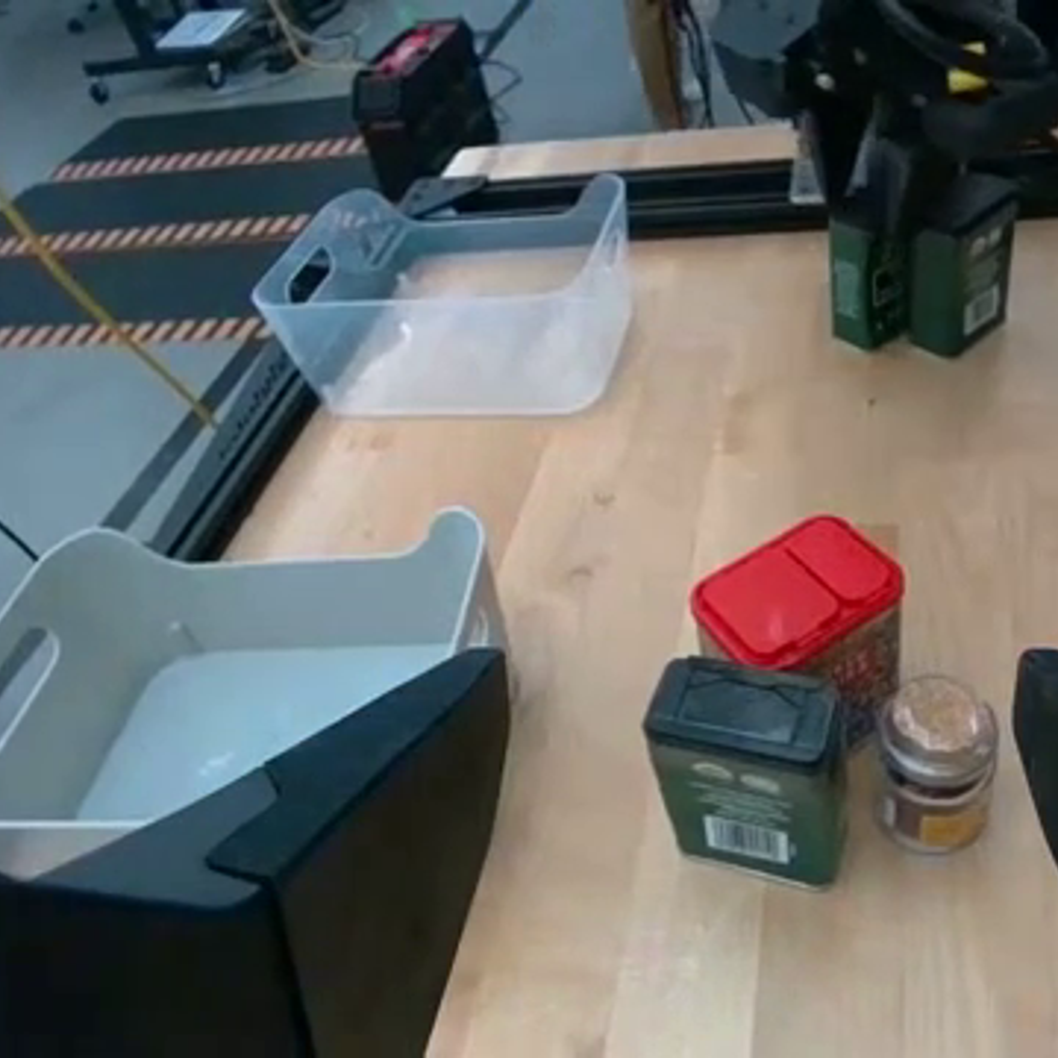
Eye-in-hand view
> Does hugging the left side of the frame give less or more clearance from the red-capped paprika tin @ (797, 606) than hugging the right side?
more
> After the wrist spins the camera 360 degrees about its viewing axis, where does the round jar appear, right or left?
right
